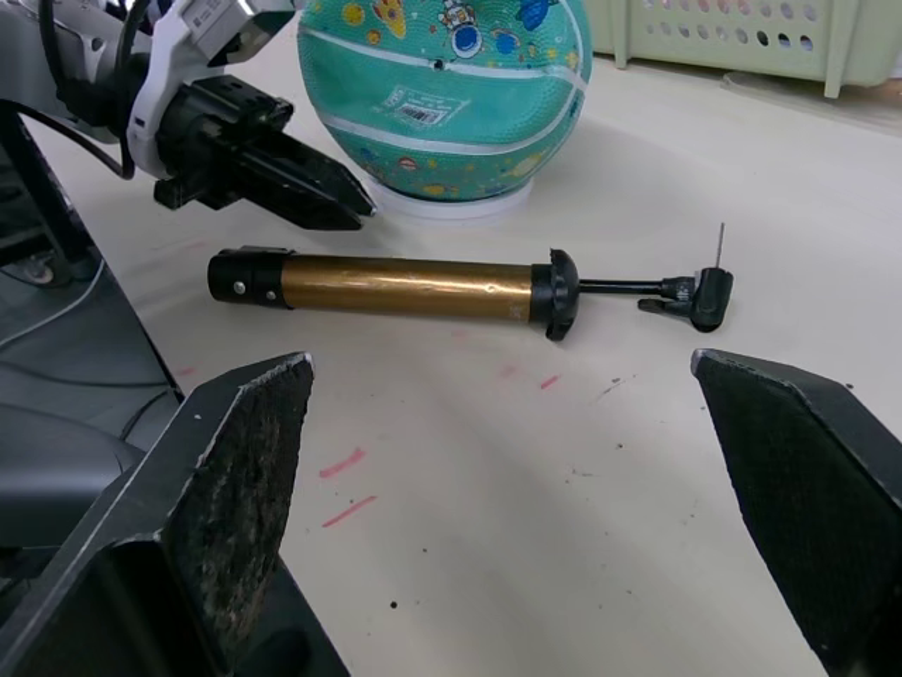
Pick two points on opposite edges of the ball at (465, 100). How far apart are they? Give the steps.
Physical size: about 16.1 cm
Edge pixels: (312, 100), (582, 100)
Size in the image = 582 - 312 = 270 px
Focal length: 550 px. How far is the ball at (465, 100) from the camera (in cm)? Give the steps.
Depth = focal length * physical size / size in the image = 550 * 16.1 / 270 = 32.8 cm
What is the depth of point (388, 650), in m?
0.174
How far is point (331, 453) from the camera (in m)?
0.231
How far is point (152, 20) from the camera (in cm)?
26.6
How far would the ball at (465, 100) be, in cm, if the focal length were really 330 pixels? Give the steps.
Depth = focal length * physical size / size in the image = 330 * 16.1 / 270 = 19.7 cm
